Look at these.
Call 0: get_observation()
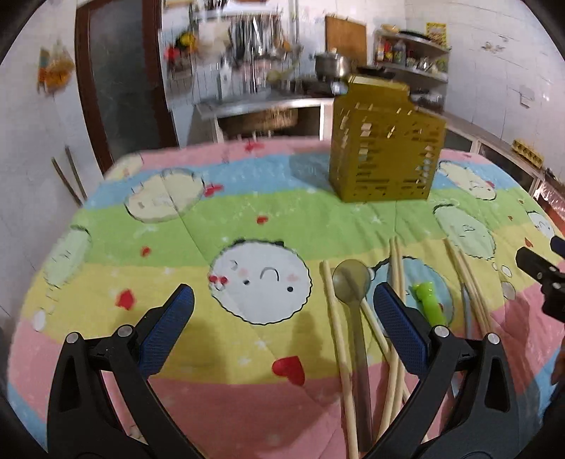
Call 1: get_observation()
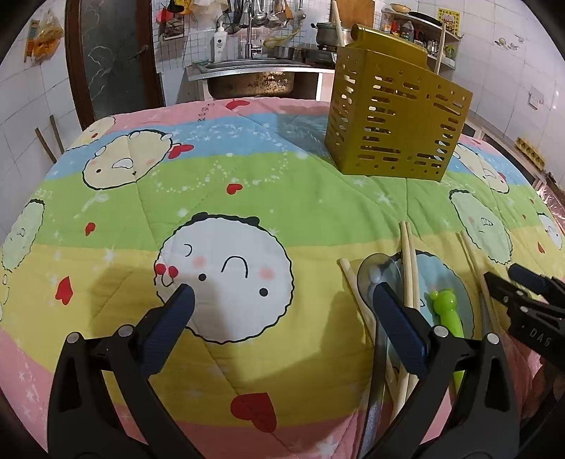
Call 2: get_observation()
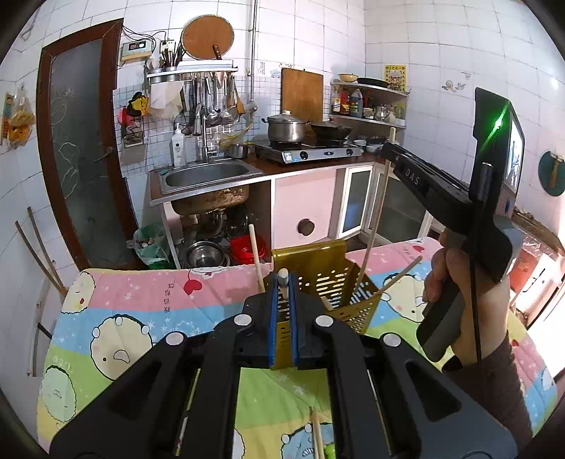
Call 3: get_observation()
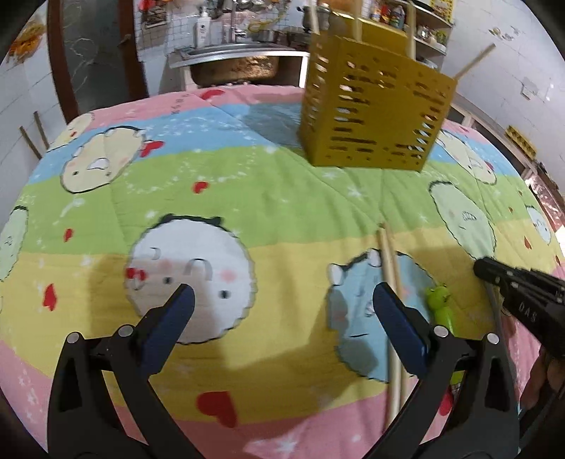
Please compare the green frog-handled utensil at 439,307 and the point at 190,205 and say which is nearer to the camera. green frog-handled utensil at 439,307
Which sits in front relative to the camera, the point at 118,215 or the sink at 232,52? point at 118,215
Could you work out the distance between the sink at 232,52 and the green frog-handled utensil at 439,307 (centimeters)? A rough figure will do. 99
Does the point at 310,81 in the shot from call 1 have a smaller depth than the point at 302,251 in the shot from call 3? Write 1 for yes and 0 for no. 0
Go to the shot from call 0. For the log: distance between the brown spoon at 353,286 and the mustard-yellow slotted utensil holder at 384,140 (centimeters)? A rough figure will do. 17
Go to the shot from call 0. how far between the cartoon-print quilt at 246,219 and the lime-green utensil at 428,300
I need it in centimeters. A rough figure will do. 21
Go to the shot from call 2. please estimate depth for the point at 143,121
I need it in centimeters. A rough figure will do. 104
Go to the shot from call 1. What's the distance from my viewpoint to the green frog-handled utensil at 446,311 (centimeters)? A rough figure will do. 11
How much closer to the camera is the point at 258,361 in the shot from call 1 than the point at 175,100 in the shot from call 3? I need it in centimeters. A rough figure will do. 19
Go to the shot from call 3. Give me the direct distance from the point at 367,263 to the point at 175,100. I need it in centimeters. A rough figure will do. 36
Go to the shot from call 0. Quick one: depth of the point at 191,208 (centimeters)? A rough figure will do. 27
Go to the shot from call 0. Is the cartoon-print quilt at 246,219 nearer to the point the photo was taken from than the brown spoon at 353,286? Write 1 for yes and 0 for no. 0
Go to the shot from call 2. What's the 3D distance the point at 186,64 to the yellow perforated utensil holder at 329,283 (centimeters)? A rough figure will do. 143
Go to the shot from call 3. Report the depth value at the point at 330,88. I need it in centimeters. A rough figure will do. 15
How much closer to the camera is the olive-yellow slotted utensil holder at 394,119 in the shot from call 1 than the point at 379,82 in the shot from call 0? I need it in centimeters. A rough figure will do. 8
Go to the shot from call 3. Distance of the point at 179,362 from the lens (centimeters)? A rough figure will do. 10
